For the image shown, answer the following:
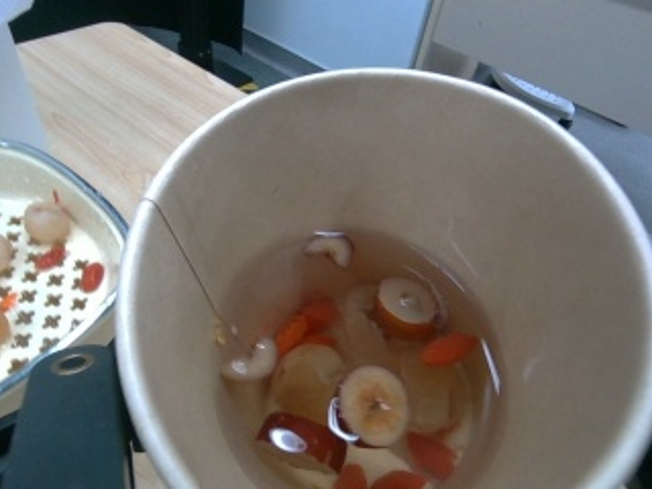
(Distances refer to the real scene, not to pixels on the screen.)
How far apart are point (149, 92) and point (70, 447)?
514 millimetres

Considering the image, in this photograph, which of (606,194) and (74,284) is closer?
(606,194)

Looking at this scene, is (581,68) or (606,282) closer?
(606,282)

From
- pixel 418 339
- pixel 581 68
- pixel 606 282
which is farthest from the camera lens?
pixel 581 68

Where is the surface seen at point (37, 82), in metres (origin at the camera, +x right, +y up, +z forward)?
(-0.319, 0.179, 0.481)

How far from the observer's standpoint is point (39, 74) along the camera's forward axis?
1.613 feet

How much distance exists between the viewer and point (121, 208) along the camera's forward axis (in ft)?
1.214

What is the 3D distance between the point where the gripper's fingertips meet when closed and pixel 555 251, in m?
0.046

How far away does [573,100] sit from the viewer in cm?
123.2

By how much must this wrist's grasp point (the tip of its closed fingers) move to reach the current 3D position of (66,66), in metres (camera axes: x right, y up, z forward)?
(-0.311, 0.215, 0.397)

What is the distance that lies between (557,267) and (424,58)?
4.918 feet

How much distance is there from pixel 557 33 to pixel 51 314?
53.39 inches

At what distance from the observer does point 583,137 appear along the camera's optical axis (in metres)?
1.710

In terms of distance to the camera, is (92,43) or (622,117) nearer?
(92,43)

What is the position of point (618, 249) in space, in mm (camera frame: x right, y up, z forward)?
(47, -1, 72)

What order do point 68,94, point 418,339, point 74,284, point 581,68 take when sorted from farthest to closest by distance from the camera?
point 581,68
point 68,94
point 74,284
point 418,339

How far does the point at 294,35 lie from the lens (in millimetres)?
1670

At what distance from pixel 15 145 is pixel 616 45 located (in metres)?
1.327

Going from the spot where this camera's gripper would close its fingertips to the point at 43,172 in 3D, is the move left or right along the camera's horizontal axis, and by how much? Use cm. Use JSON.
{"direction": "left", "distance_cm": 14.5}

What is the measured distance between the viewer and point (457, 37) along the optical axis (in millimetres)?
1336

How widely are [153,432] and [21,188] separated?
0.217 metres

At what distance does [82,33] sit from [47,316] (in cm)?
53.1

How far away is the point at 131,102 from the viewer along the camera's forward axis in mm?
478

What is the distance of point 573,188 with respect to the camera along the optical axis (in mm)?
80

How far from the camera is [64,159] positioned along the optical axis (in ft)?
1.318

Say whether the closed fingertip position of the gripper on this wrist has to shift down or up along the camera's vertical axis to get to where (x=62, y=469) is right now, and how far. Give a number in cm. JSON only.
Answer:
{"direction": "down", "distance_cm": 1.9}

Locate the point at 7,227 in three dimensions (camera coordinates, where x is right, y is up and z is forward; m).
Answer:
(-0.156, 0.009, 0.213)
